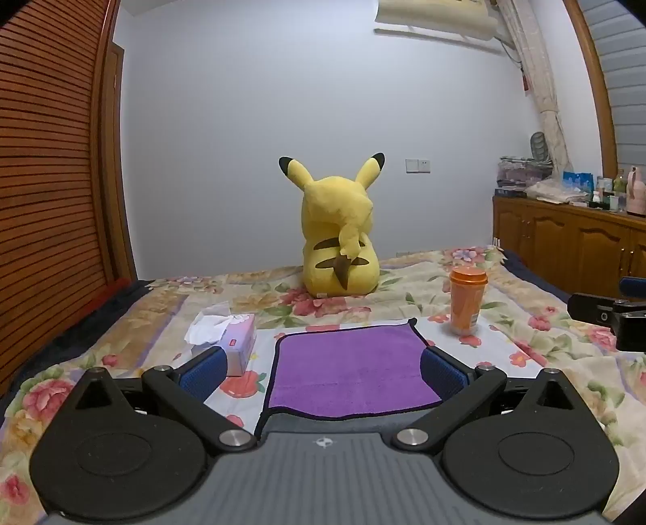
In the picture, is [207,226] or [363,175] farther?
[207,226]

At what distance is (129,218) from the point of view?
5.723 ft

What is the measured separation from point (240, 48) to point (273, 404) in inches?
81.28

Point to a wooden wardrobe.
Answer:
(48, 161)

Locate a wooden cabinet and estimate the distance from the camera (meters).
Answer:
[565, 242], 1.218 meters

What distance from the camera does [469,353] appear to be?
518 mm

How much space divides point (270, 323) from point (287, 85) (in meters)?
1.580

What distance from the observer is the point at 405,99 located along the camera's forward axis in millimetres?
1677

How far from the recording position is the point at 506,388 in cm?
8.2

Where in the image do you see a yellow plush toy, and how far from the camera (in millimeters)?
[339,234], 842 millimeters

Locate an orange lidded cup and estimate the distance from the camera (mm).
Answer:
[466, 301], 562 mm

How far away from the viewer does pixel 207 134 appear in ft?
5.386

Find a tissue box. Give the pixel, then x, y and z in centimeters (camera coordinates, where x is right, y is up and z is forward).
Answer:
[227, 337], at (-17.8, -10.4, 51.6)

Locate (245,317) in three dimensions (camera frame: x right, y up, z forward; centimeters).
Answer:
(-16.8, -7.8, 60.6)

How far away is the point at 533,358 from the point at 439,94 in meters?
1.895

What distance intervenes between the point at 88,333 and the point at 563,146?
2.488 meters

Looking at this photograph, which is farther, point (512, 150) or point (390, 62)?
point (512, 150)

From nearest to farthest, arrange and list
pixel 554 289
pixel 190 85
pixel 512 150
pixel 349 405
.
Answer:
pixel 349 405
pixel 554 289
pixel 190 85
pixel 512 150

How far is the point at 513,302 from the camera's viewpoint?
751 millimetres

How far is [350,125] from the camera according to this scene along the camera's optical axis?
171.4cm

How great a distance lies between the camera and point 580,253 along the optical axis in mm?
1110

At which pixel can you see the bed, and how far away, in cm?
(120, 323), 67.3 cm

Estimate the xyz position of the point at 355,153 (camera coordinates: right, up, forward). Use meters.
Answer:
(0.180, 0.791, 1.769)
